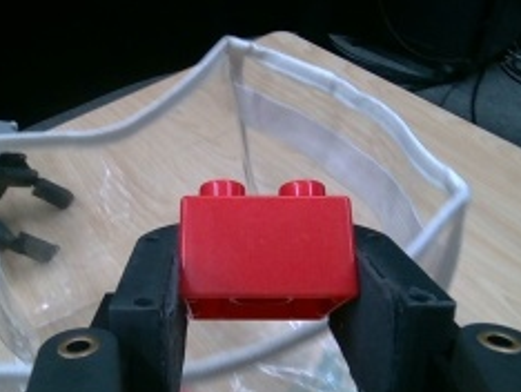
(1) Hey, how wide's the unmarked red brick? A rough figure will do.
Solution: 1 in
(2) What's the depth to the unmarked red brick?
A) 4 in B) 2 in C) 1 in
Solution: A)
